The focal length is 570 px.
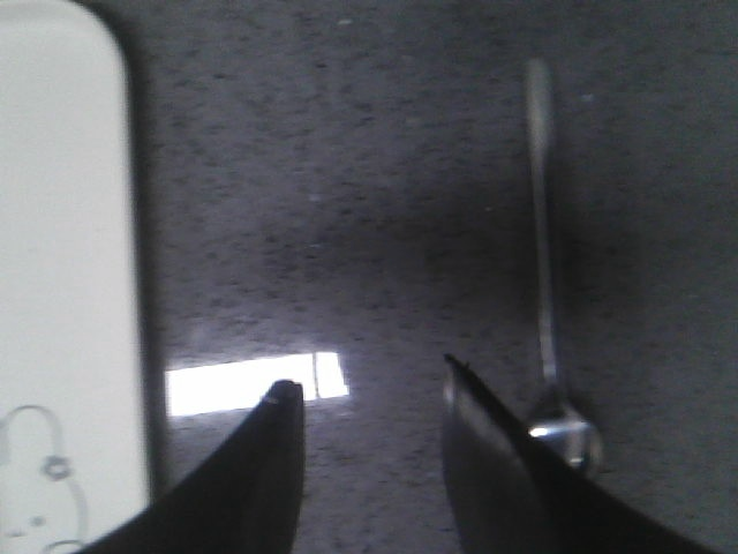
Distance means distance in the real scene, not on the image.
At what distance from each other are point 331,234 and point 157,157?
0.08m

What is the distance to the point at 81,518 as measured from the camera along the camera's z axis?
0.772ft

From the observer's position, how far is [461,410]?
0.10 m

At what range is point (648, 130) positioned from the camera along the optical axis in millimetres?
231

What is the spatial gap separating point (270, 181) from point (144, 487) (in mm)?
134

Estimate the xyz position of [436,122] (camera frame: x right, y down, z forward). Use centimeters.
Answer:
(2.9, -5.7, 23.0)

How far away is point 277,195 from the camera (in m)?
0.23

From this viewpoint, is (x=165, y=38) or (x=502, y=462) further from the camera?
(x=165, y=38)

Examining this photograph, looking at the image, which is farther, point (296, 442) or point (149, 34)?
point (149, 34)

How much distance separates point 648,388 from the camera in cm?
23.6

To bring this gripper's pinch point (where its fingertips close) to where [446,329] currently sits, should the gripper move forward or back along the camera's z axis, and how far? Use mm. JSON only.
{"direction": "forward", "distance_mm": 118}

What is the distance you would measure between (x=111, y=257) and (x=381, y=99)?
0.13 metres

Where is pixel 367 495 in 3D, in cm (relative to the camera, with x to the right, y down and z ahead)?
(0.1, 9.6, 23.8)

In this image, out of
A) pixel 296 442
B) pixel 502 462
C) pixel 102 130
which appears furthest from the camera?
pixel 102 130

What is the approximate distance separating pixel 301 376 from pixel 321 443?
29 mm

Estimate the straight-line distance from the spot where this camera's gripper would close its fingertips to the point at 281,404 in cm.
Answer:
2.6

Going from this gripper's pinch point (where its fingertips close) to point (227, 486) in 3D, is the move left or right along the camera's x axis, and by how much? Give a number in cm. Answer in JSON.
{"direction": "left", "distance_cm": 2.1}

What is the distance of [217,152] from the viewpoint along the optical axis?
0.755 ft

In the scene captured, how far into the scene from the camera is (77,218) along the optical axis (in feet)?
0.75

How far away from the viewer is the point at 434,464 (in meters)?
0.24

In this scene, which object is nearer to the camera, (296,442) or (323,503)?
(296,442)

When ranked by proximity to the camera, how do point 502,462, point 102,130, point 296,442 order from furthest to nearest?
point 102,130
point 296,442
point 502,462

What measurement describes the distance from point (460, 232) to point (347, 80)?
0.251 feet

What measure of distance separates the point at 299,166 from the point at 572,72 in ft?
0.38

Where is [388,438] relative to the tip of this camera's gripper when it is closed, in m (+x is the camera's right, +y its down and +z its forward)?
(0.006, 0.040, 0.120)

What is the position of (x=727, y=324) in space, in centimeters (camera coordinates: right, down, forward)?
(14.8, 2.5, 23.5)

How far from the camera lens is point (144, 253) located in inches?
9.13
